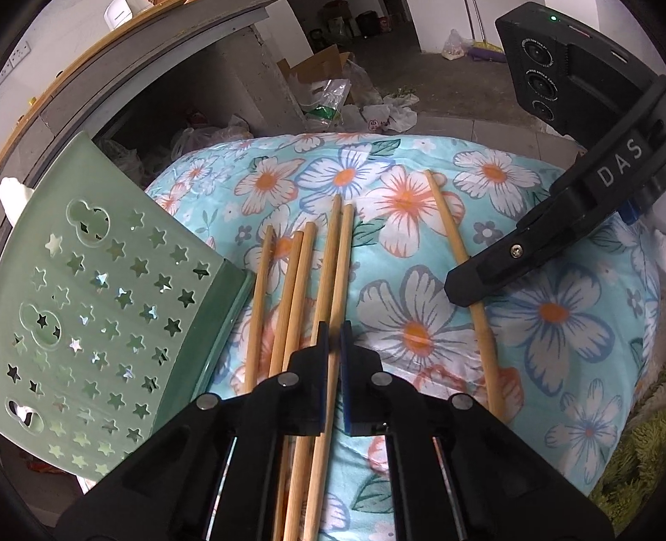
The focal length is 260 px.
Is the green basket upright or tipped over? Tipped on its side
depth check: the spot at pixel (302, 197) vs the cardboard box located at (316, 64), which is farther cardboard box located at (316, 64)
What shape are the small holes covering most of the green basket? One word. Stars
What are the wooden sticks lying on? The wooden sticks are lying on a blue floral fabric.
